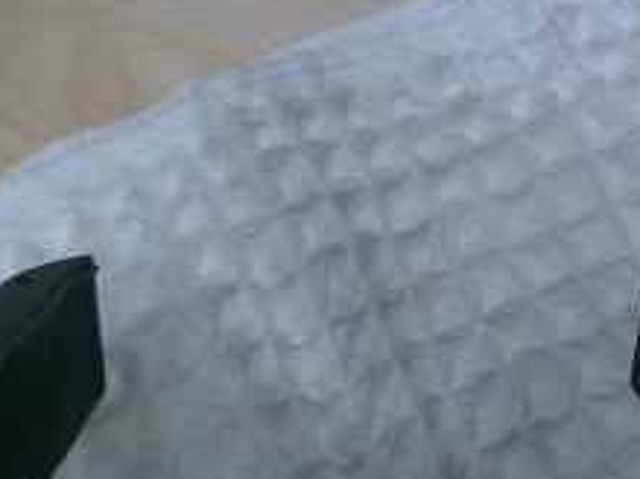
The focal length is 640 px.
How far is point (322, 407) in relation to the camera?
0.131 m

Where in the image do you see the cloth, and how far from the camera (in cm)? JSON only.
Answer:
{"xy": [454, 255], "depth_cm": 13.8}

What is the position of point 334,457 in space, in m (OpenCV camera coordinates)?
(0.003, 0.044, 0.128)

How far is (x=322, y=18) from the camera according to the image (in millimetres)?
156

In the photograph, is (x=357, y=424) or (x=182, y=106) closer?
(x=357, y=424)

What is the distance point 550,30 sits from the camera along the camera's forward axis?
0.145 meters

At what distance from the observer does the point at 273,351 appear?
135 millimetres

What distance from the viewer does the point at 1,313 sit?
0.247 ft

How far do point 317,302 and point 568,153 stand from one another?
0.065 m

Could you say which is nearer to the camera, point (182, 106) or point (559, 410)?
point (559, 410)

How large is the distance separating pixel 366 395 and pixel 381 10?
0.092m

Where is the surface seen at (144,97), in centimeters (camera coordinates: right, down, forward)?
(-4.2, -3.4, 15.3)

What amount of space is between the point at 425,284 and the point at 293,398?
0.121ft

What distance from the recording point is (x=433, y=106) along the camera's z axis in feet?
0.484

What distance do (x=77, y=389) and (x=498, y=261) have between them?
8.9 cm

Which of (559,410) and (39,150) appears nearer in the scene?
(559,410)

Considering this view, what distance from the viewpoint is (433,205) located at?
14.1cm

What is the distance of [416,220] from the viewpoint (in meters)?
0.141
